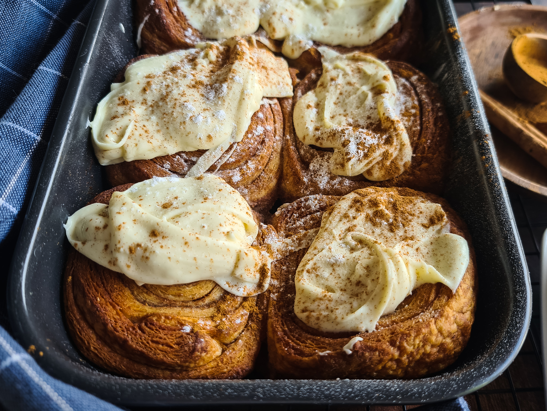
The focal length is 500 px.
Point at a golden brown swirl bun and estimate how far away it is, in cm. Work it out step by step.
Pixel: (394, 334)
Edge pixels: (270, 304), (471, 324)
Span in pixels = sqrt((471 - 270)^2 + (324 - 304)^2) = 202 px
Actual span: about 9.1 cm
Distance = focal length * actual span / span in pixels = 500 * 9.1 / 202 = 22.5 cm
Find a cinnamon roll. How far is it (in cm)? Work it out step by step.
Pixel: (371, 287)
Edge pixels: (267, 336), (469, 239)
Span in pixels = sqrt((469 - 267)^2 + (336 - 239)^2) = 224 px
Actual span: about 10.3 cm
Distance = focal length * actual span / span in pixels = 500 * 10.3 / 224 = 23.0 cm
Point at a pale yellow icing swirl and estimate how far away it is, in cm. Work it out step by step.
Pixel: (175, 235)
Edge pixels: (68, 220), (267, 256)
Span in pixels = sqrt((267 - 68)^2 + (256 - 220)^2) = 202 px
Actual span: about 9.3 cm
Distance = focal length * actual span / span in pixels = 500 * 9.3 / 202 = 23.0 cm
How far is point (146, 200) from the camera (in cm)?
23.9
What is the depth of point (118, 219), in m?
0.225
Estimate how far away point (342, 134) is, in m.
0.275
